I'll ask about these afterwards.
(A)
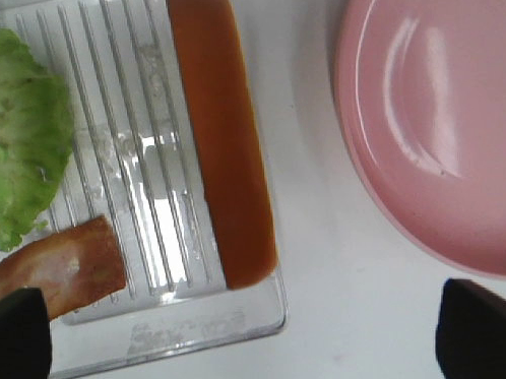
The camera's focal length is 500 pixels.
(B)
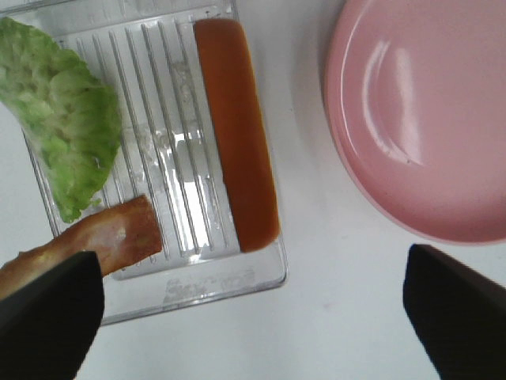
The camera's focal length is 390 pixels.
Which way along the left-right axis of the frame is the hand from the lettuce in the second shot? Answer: right
